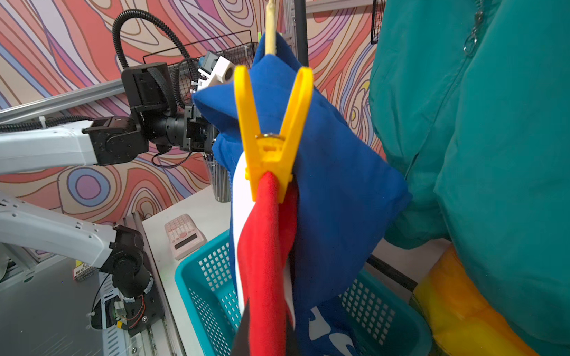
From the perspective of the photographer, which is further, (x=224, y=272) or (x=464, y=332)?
(x=224, y=272)

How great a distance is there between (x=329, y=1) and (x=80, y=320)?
101.6cm

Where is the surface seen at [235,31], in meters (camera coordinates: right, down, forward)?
(-0.168, -0.452, 0.749)

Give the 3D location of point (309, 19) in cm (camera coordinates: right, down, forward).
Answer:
(8.0, -51.4, 81.3)

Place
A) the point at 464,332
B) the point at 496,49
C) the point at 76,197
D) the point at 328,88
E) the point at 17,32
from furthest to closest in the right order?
the point at 328,88 > the point at 76,197 > the point at 17,32 > the point at 464,332 > the point at 496,49

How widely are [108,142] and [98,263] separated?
0.234 m

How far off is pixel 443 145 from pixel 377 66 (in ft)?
0.799

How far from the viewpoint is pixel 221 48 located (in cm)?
73.9

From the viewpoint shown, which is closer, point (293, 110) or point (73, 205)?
point (293, 110)

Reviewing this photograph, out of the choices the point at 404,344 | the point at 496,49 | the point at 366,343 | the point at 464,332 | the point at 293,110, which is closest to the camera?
the point at 293,110

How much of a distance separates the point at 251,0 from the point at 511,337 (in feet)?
3.000

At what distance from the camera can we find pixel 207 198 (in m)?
0.765

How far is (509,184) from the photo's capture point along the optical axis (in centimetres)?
16.9

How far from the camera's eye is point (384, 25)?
39.9 cm

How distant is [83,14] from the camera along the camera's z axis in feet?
1.652

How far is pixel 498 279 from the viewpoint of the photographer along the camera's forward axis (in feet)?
0.630

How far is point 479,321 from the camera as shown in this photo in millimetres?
266

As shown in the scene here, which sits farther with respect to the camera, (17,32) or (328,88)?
(328,88)

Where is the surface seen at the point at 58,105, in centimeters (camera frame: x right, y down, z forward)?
(-55.9, -16.7, 51.7)

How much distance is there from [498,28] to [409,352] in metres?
0.333

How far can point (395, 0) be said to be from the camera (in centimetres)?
37.5

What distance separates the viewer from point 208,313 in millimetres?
419

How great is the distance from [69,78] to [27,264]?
0.495 metres
